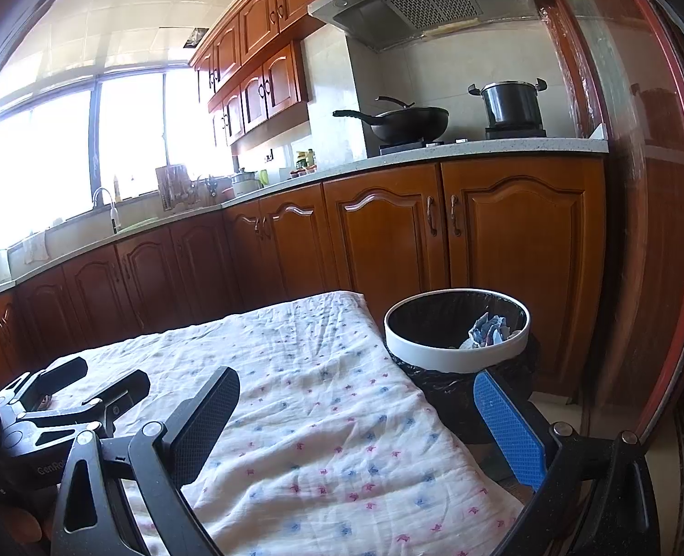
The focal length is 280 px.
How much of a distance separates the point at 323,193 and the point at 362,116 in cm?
32.3

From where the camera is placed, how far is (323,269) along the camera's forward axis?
117.5 centimetres

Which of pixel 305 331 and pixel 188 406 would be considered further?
pixel 305 331

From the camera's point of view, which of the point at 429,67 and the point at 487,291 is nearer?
the point at 487,291

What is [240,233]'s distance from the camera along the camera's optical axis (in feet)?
5.12

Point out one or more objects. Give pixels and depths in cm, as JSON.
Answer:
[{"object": "bin", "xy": [457, 330], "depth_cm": 45.7}]

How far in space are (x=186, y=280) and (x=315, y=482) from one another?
1.62m

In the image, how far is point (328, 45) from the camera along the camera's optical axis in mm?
1085

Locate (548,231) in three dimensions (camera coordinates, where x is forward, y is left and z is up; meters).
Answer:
(0.572, -0.519, 0.125)

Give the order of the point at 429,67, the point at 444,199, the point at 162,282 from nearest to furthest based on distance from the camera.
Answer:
the point at 444,199
the point at 429,67
the point at 162,282

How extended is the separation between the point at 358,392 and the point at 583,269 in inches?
26.07

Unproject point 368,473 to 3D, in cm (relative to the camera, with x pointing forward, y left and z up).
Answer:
(18.9, -2.0, -15.8)

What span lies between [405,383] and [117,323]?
5.431 ft

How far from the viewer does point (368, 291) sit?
41.19 inches

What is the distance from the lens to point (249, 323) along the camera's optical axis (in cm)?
53.3

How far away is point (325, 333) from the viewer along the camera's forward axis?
44.7cm

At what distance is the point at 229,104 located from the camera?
5.667 ft

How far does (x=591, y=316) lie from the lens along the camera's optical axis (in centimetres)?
53.9
